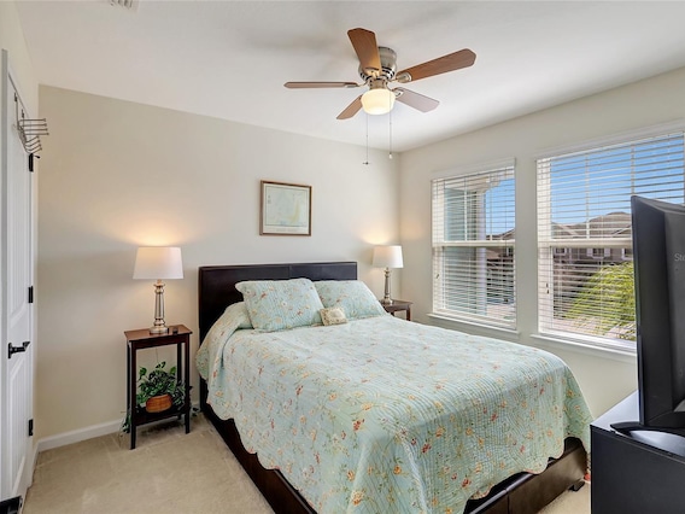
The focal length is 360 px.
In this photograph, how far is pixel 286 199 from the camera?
3.61 meters

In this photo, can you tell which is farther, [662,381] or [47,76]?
[47,76]

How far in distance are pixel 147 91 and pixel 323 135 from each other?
5.56ft

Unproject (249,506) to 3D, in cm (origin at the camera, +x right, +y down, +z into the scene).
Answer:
(-51, 135, 195)

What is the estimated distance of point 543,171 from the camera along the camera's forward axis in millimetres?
3182

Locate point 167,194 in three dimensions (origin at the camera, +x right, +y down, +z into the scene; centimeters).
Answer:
(-147, -52, 298)

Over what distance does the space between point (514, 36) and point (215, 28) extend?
65.3 inches

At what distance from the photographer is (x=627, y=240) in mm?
2695

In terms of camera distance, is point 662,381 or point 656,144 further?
point 656,144

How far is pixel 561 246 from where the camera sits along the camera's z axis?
308 cm

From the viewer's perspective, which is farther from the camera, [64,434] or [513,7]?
[64,434]

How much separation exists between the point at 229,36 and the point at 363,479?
226 cm

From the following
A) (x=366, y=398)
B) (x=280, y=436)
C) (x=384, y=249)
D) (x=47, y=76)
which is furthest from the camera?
(x=384, y=249)

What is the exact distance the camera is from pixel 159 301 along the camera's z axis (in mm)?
2762

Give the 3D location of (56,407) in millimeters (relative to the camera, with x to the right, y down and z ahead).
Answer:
(-2070, 1084, 2552)

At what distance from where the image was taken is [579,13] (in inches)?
74.1

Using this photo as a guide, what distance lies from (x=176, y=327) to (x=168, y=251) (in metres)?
0.66

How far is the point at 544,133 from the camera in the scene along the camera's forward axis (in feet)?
10.3

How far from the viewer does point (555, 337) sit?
309cm

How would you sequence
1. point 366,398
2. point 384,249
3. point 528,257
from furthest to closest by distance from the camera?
1. point 384,249
2. point 528,257
3. point 366,398

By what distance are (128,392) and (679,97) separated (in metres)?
4.38

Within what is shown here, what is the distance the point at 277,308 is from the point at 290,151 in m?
1.68

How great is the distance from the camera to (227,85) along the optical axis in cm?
259
